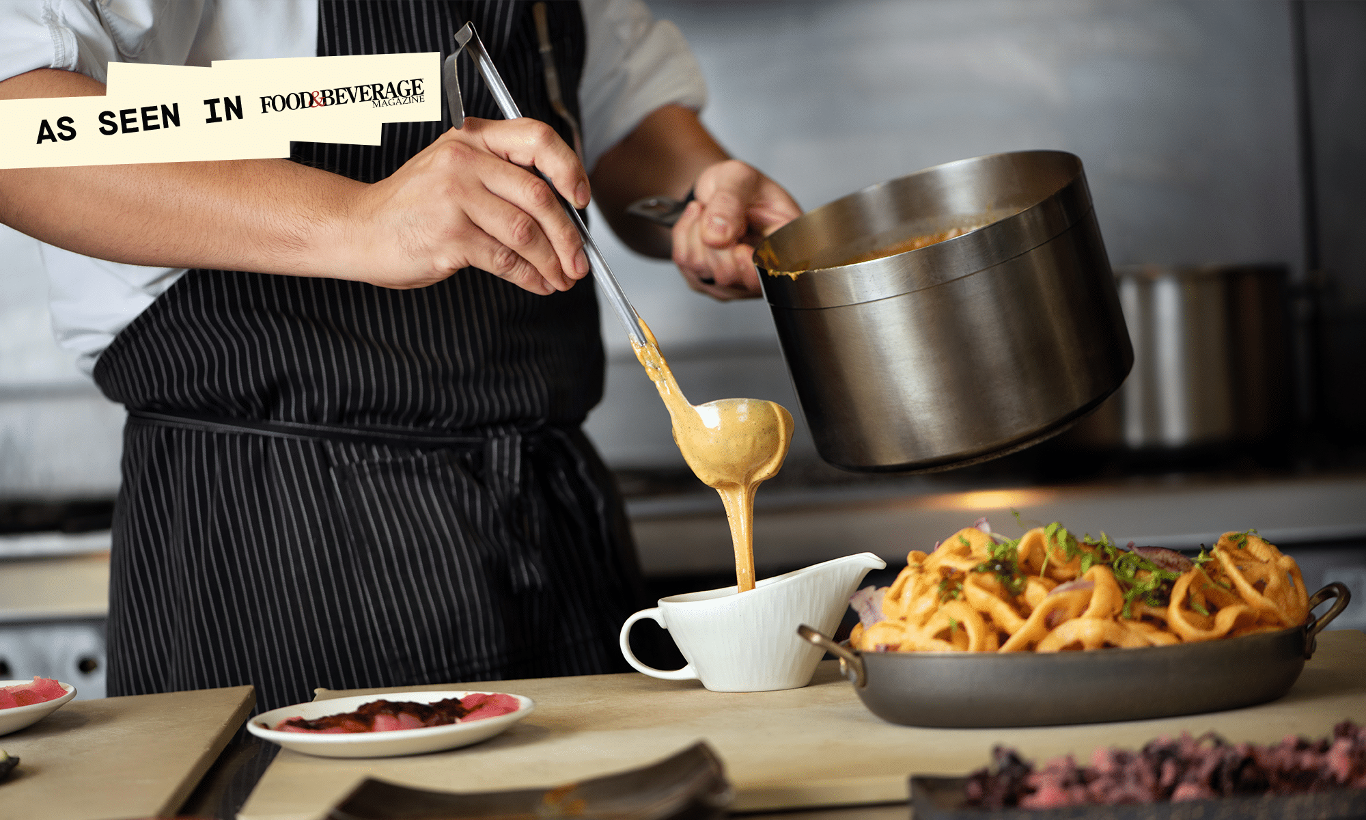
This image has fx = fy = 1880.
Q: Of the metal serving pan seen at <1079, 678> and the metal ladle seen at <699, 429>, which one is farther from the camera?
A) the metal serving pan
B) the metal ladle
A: B)
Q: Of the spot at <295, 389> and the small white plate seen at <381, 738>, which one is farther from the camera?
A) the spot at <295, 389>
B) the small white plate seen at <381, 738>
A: A)
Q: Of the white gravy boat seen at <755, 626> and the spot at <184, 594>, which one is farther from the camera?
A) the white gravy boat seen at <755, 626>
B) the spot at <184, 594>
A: B)
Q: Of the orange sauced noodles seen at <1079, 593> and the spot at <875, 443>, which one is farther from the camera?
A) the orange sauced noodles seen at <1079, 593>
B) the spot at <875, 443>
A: B)
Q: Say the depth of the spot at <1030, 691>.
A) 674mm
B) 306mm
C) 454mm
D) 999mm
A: D)
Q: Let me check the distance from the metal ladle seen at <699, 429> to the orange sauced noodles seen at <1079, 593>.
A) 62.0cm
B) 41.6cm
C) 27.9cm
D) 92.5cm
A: C)
